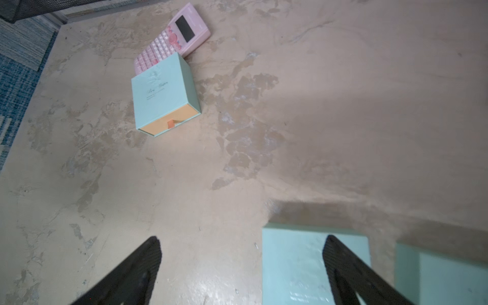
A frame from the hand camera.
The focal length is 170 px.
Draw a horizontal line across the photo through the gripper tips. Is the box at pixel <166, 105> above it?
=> yes
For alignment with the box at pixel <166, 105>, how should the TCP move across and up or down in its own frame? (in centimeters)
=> 11.2 centimeters to the left / 3.1 centimeters up
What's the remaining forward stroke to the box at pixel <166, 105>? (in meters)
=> about 0.192 meters
